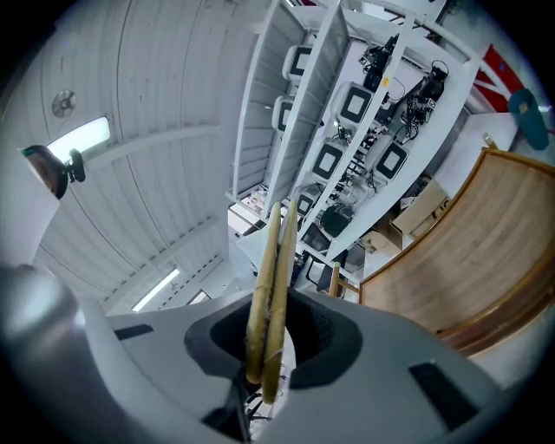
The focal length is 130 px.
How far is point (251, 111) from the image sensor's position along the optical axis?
88.3 cm

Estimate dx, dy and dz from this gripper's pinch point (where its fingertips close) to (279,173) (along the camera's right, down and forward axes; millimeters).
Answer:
(36, -479, 918)

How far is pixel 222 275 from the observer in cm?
397.8

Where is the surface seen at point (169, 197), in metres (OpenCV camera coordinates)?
(-1.665, -0.452, 1.700)

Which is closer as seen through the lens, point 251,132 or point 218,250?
point 251,132

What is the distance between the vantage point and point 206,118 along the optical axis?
1.42m

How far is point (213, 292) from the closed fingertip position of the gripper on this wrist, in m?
4.45

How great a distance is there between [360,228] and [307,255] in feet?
13.36

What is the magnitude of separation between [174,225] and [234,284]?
228.2cm

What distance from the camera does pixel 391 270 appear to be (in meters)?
0.35

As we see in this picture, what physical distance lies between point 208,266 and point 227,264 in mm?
638

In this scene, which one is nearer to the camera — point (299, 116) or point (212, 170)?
point (299, 116)

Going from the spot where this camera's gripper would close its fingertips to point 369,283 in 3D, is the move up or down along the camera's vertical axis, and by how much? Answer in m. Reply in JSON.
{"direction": "down", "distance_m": 0.172}

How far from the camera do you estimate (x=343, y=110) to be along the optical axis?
2.142 ft

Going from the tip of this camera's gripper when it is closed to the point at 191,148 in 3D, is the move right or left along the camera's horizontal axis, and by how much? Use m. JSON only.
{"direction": "left", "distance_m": 1.234}

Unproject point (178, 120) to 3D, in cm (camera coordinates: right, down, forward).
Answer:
(-120.7, -131.0, 112.8)

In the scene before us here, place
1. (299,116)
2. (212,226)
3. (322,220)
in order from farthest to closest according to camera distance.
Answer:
(212,226) → (322,220) → (299,116)

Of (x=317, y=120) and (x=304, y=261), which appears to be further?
(x=304, y=261)

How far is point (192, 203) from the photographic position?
2.19 m

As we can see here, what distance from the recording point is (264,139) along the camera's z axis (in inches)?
51.06

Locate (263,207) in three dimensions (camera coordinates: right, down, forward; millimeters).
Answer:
(-135, -193, 1358)

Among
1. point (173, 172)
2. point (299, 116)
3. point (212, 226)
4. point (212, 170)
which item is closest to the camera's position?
point (299, 116)

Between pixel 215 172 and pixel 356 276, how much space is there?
2879 millimetres

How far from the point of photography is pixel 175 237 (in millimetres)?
2226

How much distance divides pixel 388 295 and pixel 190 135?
7.071ft

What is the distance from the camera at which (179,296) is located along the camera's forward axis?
3079 mm

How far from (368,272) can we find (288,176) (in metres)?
1.33
